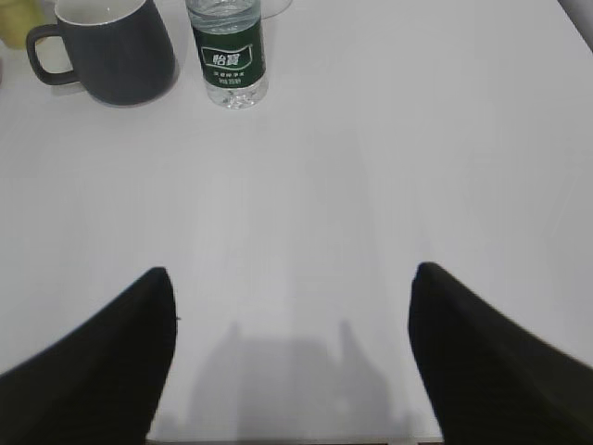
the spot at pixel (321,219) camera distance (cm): 33.3
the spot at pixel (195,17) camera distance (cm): 34.5
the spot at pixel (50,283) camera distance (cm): 31.0
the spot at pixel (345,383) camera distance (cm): 26.6
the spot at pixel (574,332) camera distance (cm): 28.0
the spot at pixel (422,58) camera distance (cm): 44.0
